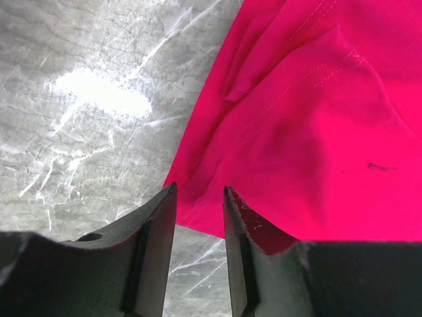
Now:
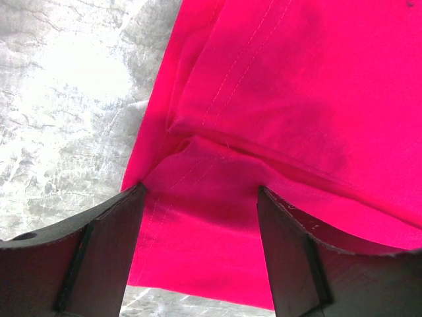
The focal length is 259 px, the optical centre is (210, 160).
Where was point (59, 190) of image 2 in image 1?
[82, 196]
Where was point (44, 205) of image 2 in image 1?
[68, 210]
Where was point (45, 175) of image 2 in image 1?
[71, 183]
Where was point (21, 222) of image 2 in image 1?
[47, 226]
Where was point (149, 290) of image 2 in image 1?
hidden
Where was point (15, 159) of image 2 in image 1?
[47, 171]
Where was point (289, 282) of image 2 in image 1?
on the gripper
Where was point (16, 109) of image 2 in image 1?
[52, 130]
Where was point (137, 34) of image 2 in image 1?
[153, 70]
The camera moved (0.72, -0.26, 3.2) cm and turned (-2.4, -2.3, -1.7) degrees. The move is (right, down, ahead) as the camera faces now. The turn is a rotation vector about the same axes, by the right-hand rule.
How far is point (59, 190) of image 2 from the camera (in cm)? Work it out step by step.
Same point in image 1: (82, 196)
Lens distortion: small
Without the rotation = (82, 196) rotated by (2.4, 2.3, 1.7) degrees = (94, 181)
Shift in x = 94 − 59 = 35 px
Pixels from centre = 94 − 210 = -116 px
Depth = (focal length × move right − pixels from centre × move ahead) / shift = (259 × 0.72 − (-116) × 3.2) / 35 = (186.48 − (-371.2)) / 35 = 557.68 / 35 = 15.9 cm
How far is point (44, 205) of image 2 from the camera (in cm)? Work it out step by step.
Same point in image 1: (68, 210)
Lens distortion: small
Without the rotation = (68, 210) rotated by (2.4, 2.3, 1.7) degrees = (81, 194)
Shift in x = 81 − 44 = 37 px
Pixels from centre = 81 − 210 = -129 px
Depth = (focal length × move right − pixels from centre × move ahead) / shift = (259 × 0.72 − (-129) × 3.2) / 37 = (186.48 − (-412.8)) / 37 = 599.28 / 37 = 16.2 cm
